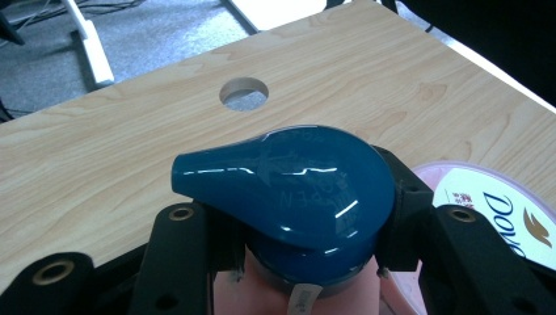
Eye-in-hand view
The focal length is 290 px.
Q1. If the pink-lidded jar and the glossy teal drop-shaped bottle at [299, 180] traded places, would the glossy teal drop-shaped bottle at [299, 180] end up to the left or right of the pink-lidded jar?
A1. right

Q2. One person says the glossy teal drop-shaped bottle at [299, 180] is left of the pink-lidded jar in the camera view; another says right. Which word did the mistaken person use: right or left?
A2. right

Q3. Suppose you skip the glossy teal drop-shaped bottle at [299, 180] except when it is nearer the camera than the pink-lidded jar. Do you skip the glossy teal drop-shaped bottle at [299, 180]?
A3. no

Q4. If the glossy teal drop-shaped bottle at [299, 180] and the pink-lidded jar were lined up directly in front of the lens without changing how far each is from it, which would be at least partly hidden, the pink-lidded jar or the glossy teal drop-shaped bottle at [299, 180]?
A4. the pink-lidded jar

